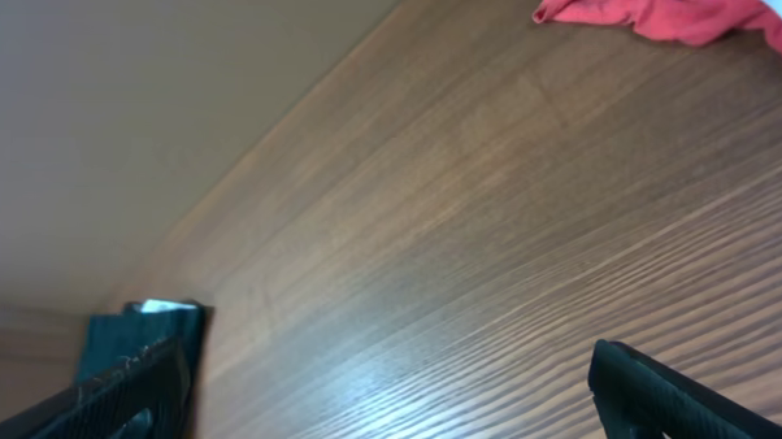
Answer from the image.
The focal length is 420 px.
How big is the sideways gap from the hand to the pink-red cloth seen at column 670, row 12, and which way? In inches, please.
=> right: 9.1 inches
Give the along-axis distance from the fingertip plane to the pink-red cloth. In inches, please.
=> approx. 12.6 inches
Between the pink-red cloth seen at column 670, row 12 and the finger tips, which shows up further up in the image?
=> the pink-red cloth seen at column 670, row 12
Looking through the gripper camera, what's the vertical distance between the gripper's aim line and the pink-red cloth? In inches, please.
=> up: 2.8 inches
